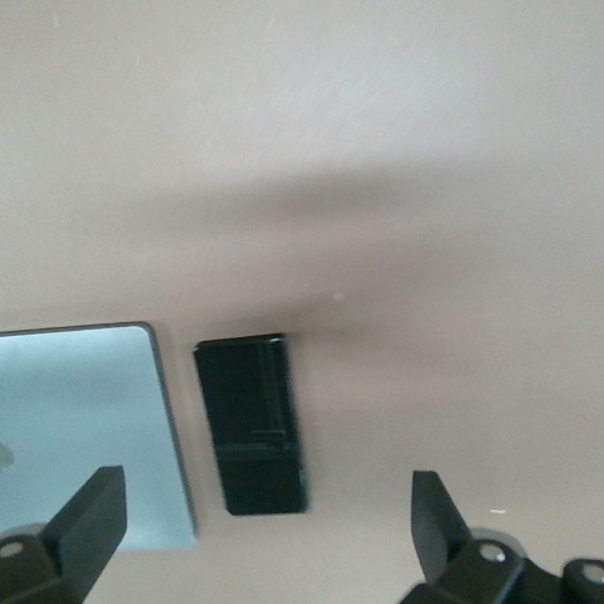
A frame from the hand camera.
Prompt: To tow the laptop toward the nearer side edge of the picture, do you pull it left?
A: yes
B: no
Response: A: yes

Prompt: Is the laptop most distant from the left or right edge of the photo?
A: right
B: left
Response: A: right

